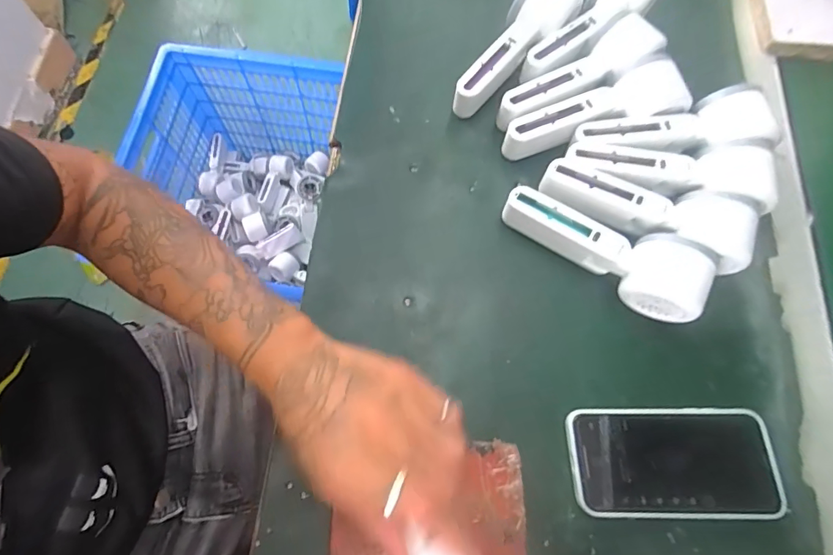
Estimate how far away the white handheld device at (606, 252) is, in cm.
37.6
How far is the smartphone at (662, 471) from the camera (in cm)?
34.0
